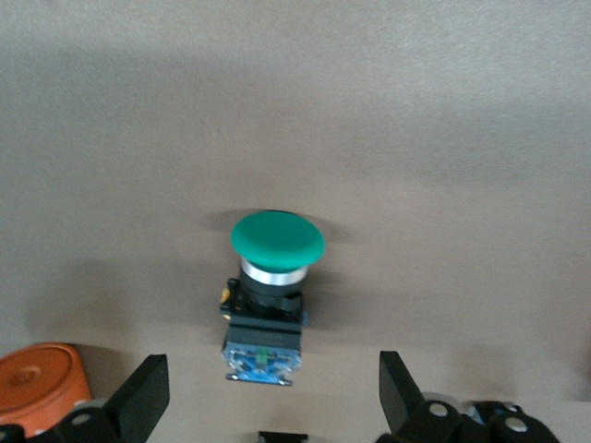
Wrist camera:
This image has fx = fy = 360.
(1) Keeping the orange can seen at [43, 383] where it is, which way must the green button seen at [278, 240] be moved to reach it, right or left?
Solution: left
(2) In the image, does the orange can seen at [43, 383] appear up or down from the green button seen at [278, 240]?
Solution: down
